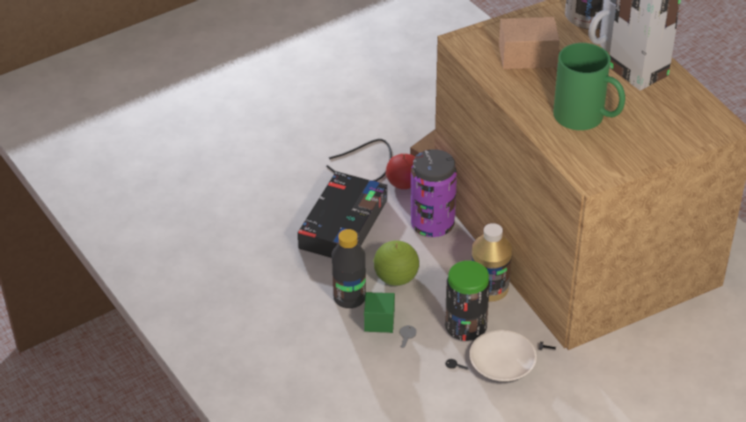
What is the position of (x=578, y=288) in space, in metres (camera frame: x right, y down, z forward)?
(0.319, 0.121, 2.354)

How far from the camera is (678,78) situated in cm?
241.9

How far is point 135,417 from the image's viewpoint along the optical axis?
3.328 meters

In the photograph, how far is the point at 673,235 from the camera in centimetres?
238.6

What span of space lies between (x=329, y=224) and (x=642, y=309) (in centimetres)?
54.9

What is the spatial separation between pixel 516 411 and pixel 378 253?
14.38 inches

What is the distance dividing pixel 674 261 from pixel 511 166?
306 millimetres

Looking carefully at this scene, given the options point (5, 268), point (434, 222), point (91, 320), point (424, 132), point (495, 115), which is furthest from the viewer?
point (91, 320)

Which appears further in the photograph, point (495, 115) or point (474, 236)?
point (474, 236)

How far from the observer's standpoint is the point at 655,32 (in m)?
2.332

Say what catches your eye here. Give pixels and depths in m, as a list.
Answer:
- key [407,334]: 2.473 m
- bowl [502,355]: 2.437 m

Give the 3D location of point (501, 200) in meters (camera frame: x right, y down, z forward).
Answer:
(0.211, -0.018, 2.480)

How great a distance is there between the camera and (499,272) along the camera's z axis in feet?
8.146

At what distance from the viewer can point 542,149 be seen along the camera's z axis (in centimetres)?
229.6

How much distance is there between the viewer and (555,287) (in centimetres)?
240.5

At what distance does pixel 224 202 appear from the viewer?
2.711 metres

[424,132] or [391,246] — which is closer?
[391,246]

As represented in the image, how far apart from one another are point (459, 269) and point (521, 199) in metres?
0.149
